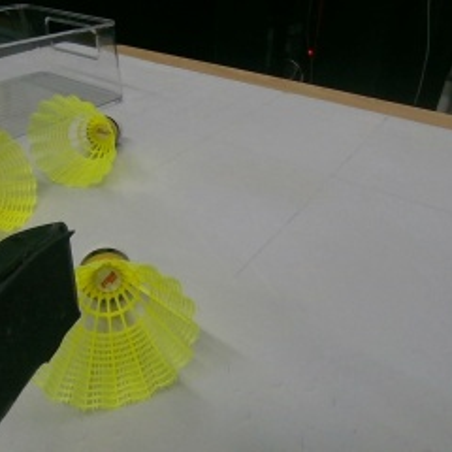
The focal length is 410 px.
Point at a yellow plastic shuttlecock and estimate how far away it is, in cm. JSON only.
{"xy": [123, 353], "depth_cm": 17.8}
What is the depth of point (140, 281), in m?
0.183
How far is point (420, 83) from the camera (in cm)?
149.7
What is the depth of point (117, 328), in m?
0.186
